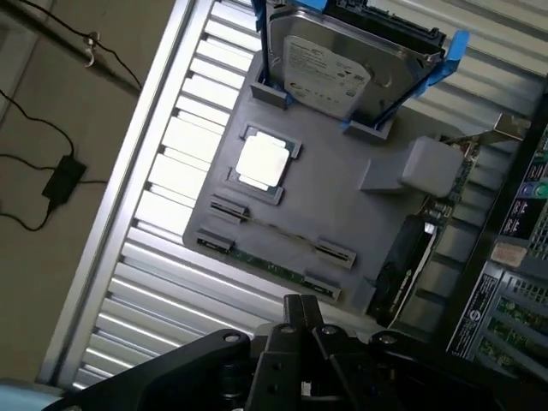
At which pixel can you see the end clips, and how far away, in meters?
[332,253], 0.313 meters

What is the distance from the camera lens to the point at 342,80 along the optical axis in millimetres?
236

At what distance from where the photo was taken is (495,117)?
0.33 meters

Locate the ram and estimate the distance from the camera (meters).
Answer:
(267,260), 0.333 meters

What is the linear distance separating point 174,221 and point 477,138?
273 millimetres

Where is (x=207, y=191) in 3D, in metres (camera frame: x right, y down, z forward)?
(-0.064, -0.018, 0.332)

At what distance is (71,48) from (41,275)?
1.09m

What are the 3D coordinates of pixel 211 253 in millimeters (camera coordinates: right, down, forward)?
(-62, 44, 338)

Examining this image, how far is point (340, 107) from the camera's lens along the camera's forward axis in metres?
0.29

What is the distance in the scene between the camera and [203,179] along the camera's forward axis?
1.112 ft

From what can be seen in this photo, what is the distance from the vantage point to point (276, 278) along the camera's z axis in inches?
13.32

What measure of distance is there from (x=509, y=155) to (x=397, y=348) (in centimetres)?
31.8

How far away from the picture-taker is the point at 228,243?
1.029 feet

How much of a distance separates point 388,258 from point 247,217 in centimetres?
12.9

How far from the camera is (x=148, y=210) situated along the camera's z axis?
0.34m

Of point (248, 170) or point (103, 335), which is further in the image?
point (103, 335)

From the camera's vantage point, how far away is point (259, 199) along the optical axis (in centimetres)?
32.9

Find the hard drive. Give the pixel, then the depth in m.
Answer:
(343, 63), 0.212 m

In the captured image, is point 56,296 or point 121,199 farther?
point 56,296

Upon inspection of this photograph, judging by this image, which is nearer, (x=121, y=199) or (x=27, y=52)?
(x=121, y=199)

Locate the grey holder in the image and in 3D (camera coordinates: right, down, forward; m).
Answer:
[343,188], at (0.068, -0.020, 0.327)
